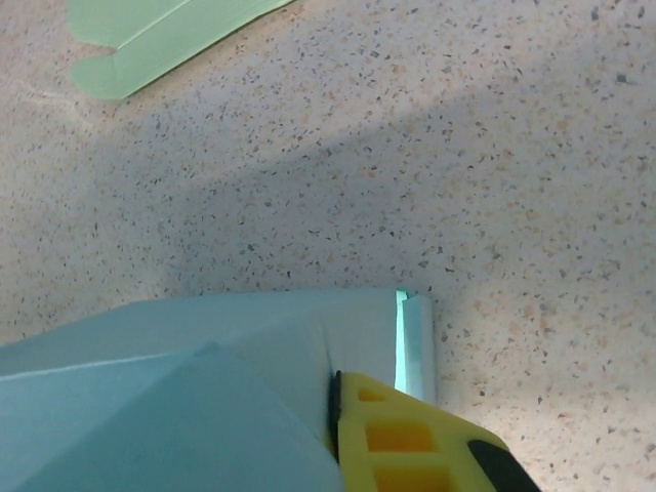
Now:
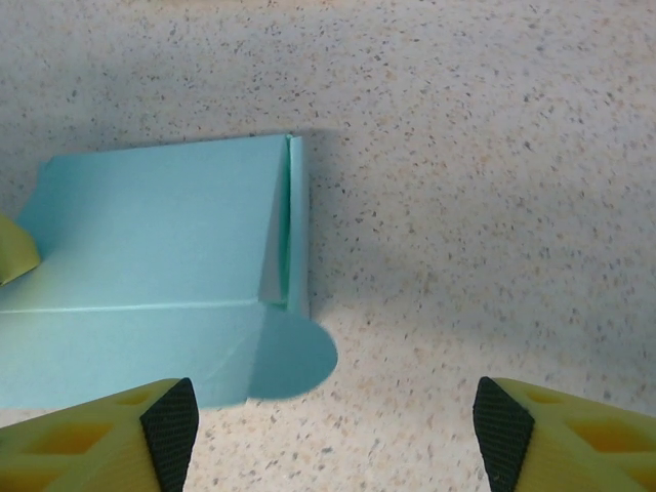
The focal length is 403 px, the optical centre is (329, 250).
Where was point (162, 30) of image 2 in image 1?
[148, 128]
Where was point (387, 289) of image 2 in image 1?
[492, 344]
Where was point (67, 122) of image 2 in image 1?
[98, 258]
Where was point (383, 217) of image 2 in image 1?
[453, 252]
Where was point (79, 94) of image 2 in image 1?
[100, 226]
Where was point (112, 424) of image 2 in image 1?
on the gripper
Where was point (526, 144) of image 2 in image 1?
[619, 80]
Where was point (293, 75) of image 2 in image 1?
[289, 118]
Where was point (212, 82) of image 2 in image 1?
[211, 162]
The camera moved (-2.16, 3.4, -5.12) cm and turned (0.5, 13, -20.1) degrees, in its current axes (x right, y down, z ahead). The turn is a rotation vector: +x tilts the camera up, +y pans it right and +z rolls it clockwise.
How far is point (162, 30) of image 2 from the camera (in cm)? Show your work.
Same point in image 1: (148, 128)
Lens distortion: small
Without the rotation = (148, 128) rotated by (-0.5, -13, 20.1) degrees = (89, 38)
Parallax in x = 89 - 162 = -73 px
Pixels from centre = 89 - 329 = -240 px
Depth = (focal length × move right - pixels from centre × move ahead) / parallax = (403 × (-2.16) - (-240) × (-5.12)) / (-73) = (-870.48 - 1228.8) / (-73) = -2099.28 / (-73) = 28.8 cm
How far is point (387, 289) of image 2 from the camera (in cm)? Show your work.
Same point in image 1: (492, 344)
Lens distortion: small
Without the rotation = (492, 344) rotated by (-0.5, -13, 20.1) degrees = (355, 375)
Parallax in y = 375 - 289 = 86 px
Pixels from centre = 375 - 250 = 125 px
Depth = (focal length × move down - pixels from centre × move ahead) / parallax = (403 × 3.4 - 125 × (-5.12)) / 86 = (1370.2 - (-640)) / 86 = 2010.2 / 86 = 23.4 cm
